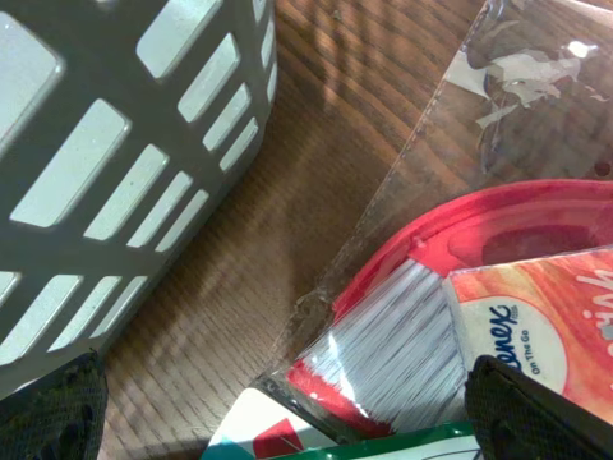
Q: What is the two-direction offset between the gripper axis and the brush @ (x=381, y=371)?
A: Right by 39 mm, then down by 54 mm.
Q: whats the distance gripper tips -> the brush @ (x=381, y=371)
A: 88 mm.
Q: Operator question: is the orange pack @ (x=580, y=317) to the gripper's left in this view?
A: No.
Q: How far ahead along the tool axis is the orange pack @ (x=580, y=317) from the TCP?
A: 33 mm.
